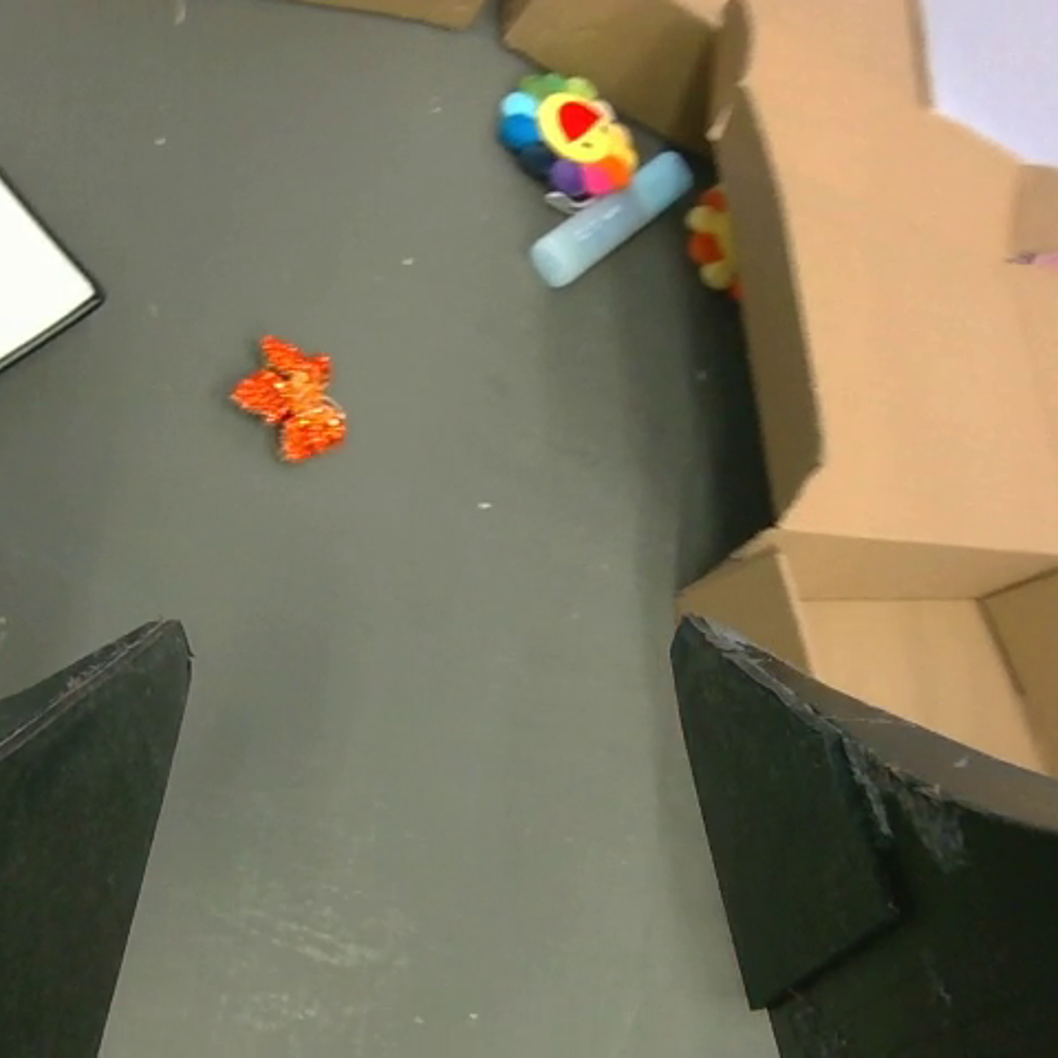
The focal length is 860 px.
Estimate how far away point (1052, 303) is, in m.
0.508
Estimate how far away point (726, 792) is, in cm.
12.3
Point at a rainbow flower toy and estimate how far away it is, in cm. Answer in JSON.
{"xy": [565, 133], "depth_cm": 40.1}
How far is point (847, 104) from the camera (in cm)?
44.0
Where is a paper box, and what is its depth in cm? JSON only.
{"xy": [935, 375], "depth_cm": 41.3}
